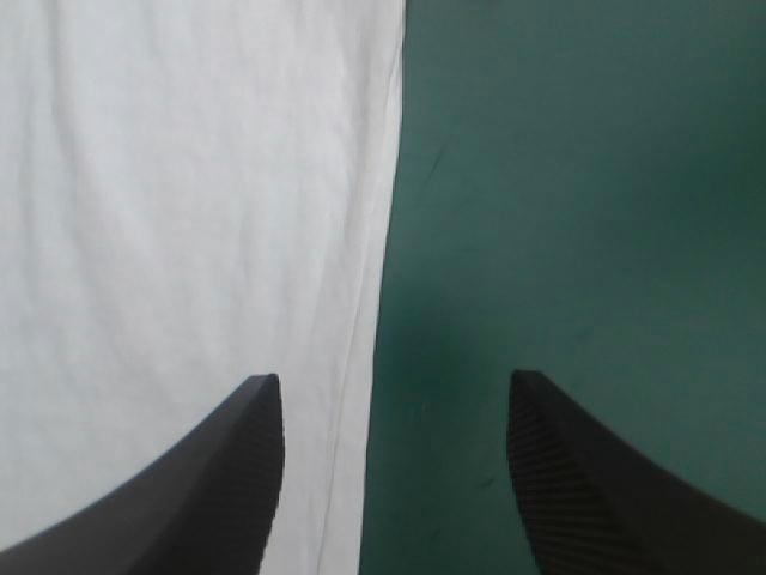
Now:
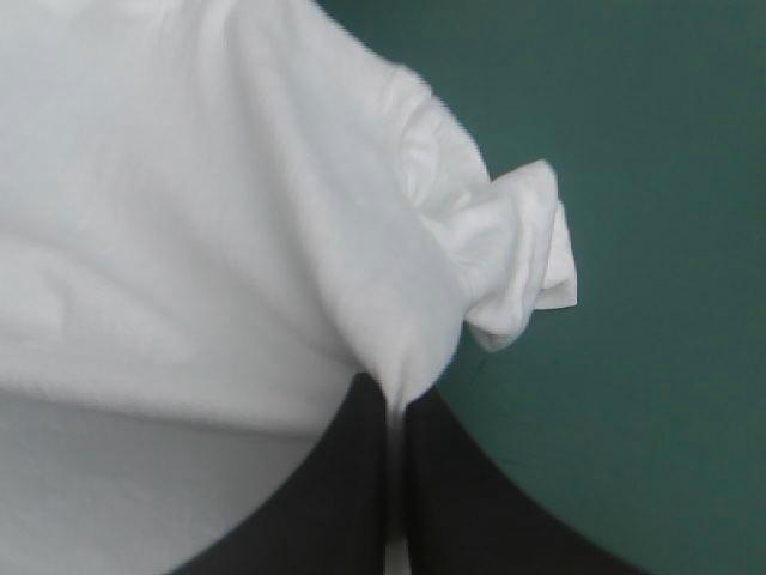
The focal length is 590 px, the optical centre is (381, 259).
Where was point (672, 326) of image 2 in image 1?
[625, 101]
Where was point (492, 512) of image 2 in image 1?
on the gripper
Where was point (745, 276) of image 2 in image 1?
[694, 40]
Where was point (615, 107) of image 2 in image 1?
out of view
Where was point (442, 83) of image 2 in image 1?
out of view
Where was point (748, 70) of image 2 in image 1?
out of view
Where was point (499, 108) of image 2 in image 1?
out of view
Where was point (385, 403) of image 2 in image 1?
on the gripper
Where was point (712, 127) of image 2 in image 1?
out of view
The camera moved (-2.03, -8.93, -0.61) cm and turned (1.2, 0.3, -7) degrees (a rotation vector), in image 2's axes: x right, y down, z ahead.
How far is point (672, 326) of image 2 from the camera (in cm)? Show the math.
Same point in image 1: (625, 101)
Lens distortion: small
Without the rotation = (625, 101) rotated by (-1.2, -0.3, 7) degrees = (637, 145)
Parallax in y = 145 - 326 = -181 px
Pixels from centre = 145 - 259 = -114 px
Depth = (focal length × move down - pixels from centre × move ahead) / parallax = (590 × (-8.93) - (-114) × (-0.61)) / (-181) = (-5268.7 - 69.54) / (-181) = -5338.24 / (-181) = 29.5 cm
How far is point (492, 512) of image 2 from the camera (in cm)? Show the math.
Same point in image 1: it moves with the camera, so can't triangulate
Depth by eye ≈ 7.2 cm
